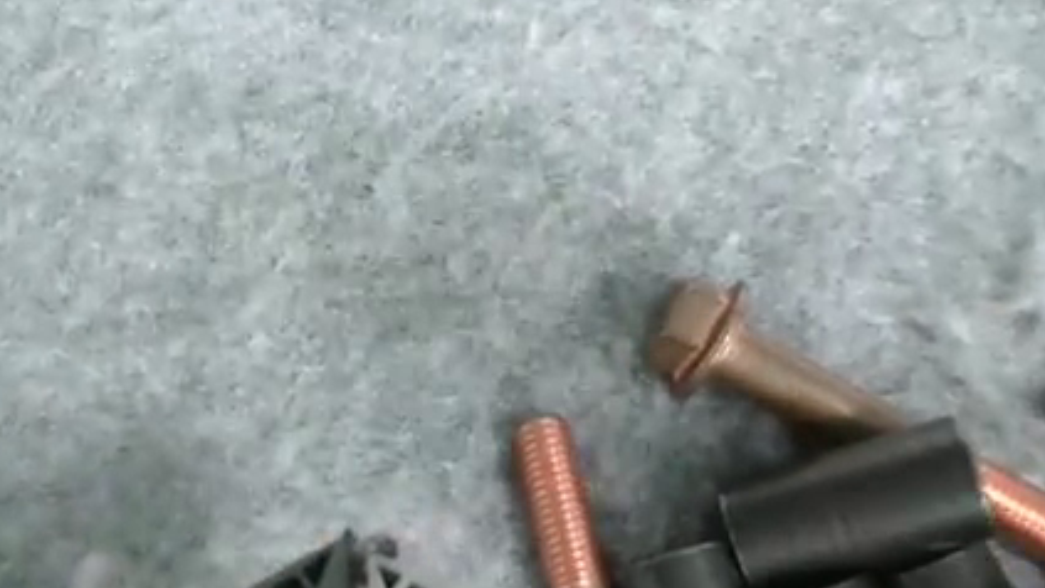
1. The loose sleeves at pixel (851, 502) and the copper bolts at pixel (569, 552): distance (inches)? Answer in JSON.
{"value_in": 1.5}
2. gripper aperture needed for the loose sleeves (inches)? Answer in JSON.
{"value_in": 0.7}
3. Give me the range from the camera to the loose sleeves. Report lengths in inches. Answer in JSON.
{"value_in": 6.1}
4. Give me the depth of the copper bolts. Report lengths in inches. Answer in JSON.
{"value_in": 6.4}
